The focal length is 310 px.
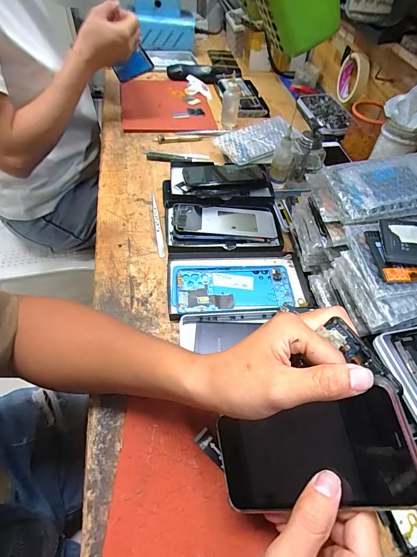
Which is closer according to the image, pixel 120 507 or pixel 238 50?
pixel 120 507

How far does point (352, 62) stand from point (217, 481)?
31.79 inches

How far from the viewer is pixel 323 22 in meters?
0.273

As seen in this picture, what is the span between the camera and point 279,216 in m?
0.535

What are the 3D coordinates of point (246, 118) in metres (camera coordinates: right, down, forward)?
(0.093, -0.370, 0.736)

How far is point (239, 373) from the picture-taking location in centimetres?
22.1

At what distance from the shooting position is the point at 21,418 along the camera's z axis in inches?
18.42

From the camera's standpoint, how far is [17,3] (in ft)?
1.867

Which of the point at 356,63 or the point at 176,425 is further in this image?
the point at 356,63

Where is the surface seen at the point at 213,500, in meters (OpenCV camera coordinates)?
(0.006, 0.204, 0.281)

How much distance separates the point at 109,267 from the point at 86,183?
0.376 meters

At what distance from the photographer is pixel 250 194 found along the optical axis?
0.533 m

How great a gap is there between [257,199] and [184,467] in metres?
0.406

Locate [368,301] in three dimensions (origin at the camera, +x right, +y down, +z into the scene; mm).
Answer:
(160, 23, 298)

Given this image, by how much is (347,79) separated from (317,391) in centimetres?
75.9

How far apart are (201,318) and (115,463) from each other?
176 millimetres

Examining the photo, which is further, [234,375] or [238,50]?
[238,50]

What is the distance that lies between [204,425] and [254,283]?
201 mm

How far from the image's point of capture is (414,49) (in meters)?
0.461

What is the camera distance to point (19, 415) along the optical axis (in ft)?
1.544

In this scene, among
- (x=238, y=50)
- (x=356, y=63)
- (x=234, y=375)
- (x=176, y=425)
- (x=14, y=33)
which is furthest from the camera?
(x=238, y=50)

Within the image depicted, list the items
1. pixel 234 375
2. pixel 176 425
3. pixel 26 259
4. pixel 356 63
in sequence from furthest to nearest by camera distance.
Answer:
pixel 26 259, pixel 356 63, pixel 176 425, pixel 234 375

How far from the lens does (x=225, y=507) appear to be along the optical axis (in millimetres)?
278
